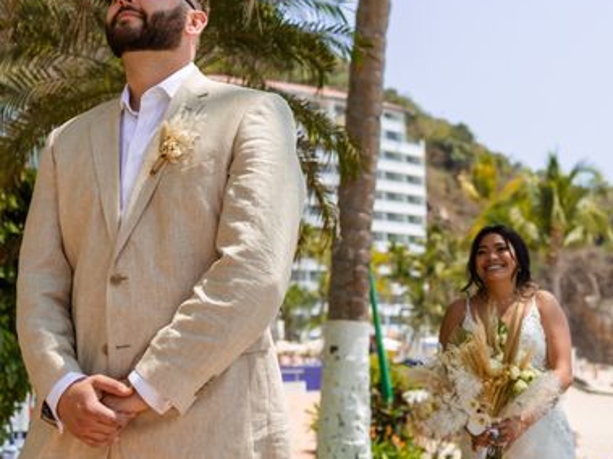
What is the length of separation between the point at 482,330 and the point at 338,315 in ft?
14.6

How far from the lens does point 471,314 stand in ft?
17.8

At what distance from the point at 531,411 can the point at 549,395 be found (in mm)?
133

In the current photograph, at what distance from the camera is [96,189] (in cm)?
260

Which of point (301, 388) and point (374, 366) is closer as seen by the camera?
point (374, 366)

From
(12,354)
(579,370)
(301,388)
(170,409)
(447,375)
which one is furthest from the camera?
(579,370)

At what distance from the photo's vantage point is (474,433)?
16.3 ft

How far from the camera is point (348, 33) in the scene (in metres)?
8.45

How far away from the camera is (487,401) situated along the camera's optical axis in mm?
4958

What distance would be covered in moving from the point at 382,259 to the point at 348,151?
1783 inches

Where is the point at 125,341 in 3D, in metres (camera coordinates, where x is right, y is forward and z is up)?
(-0.45, 2.41, -0.28)

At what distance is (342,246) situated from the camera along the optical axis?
9583mm

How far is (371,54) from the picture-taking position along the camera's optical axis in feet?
31.2

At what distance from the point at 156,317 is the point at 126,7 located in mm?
861

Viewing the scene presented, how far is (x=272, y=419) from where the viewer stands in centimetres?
244

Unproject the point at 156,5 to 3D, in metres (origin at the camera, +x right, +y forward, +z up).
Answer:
(-0.41, 2.65, 0.61)

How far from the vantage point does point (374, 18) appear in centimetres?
972

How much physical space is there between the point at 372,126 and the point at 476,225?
1529 inches

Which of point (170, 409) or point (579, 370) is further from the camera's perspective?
point (579, 370)

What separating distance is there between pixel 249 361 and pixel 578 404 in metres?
35.8

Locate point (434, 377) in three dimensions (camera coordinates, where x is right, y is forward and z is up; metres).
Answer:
(0.71, 5.21, -0.83)

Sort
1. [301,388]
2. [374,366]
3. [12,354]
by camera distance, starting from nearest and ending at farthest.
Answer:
[12,354] → [374,366] → [301,388]

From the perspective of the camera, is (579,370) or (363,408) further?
(579,370)
